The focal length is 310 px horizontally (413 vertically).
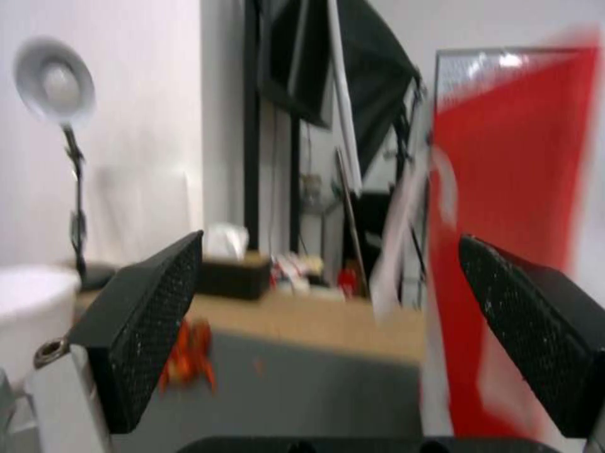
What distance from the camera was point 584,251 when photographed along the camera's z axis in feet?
0.407

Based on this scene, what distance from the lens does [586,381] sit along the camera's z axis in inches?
2.65

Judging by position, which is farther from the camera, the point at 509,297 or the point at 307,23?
the point at 307,23

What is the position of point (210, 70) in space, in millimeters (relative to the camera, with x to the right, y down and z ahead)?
(-274, -343, 888)

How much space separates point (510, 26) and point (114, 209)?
2759 mm

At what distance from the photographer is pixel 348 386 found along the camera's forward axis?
1.570 feet

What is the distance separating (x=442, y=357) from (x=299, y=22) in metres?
1.051

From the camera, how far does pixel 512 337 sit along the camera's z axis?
91 mm

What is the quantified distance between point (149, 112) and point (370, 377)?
2.629 ft

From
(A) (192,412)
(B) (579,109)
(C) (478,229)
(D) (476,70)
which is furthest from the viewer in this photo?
(D) (476,70)

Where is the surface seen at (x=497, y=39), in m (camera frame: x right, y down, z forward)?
(1.471, -1.074, 2.324)

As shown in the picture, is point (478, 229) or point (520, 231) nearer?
point (520, 231)

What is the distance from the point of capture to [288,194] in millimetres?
1506

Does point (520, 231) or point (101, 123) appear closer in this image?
point (520, 231)

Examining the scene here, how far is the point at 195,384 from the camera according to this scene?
18.36 inches

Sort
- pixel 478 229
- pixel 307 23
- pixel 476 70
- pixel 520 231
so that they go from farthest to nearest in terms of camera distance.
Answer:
pixel 476 70 > pixel 307 23 > pixel 478 229 > pixel 520 231

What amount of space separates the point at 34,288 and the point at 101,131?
1.575 feet

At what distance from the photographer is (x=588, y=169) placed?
0.390 ft

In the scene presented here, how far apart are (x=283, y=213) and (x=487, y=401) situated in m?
1.314

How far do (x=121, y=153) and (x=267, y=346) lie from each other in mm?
678

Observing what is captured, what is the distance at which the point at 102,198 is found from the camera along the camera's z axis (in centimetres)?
95.3

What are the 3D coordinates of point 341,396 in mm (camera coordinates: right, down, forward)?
(55, 190, 456)

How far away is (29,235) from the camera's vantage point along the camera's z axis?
1016 millimetres
